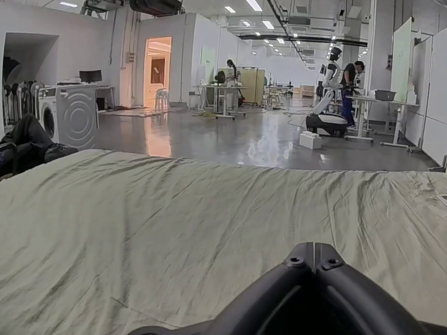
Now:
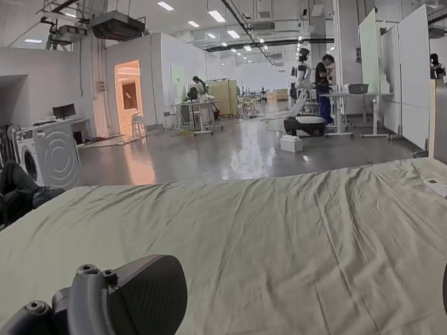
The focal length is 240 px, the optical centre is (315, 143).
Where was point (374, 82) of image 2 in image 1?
[401, 91]
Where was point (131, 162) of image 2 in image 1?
[149, 135]
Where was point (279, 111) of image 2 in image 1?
[303, 107]
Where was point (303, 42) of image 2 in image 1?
[336, 42]
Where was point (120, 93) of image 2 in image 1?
[149, 66]
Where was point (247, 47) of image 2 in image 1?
[280, 39]
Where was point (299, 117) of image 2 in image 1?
[322, 116]
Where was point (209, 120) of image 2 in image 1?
[232, 105]
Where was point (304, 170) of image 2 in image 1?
[319, 167]
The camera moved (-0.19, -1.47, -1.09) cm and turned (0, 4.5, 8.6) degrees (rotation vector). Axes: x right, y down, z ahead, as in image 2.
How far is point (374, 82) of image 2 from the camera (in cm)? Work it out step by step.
Match in image 1: (401, 91)
Lens distortion: too large to triangulate
Estimated depth ~ 386.9 cm
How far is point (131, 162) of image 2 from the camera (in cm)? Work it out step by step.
Match in image 1: (149, 135)
Lens distortion: too large to triangulate
Estimated depth ~ 331.1 cm
